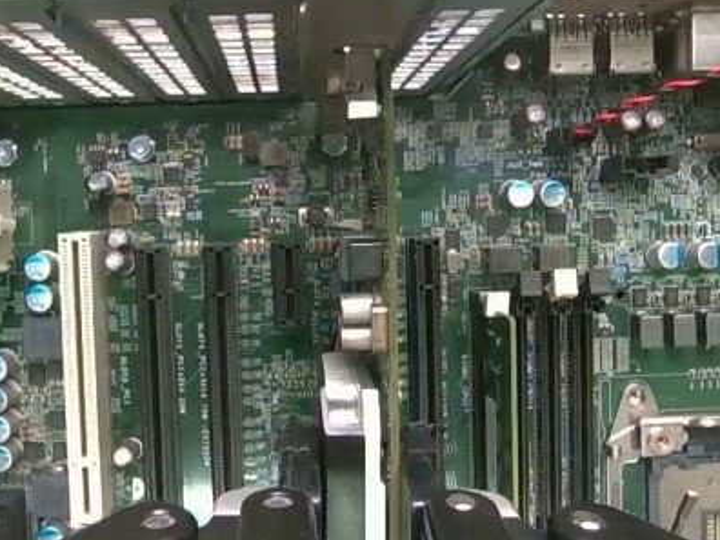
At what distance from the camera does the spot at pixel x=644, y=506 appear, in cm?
23.6 cm.
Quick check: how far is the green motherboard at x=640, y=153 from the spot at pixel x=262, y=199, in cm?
11.8 cm.
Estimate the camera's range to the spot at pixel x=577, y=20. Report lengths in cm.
20.6 cm.
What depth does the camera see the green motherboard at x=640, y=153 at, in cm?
22.6 cm.
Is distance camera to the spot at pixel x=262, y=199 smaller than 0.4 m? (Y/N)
Y.
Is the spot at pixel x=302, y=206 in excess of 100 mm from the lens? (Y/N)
Y.
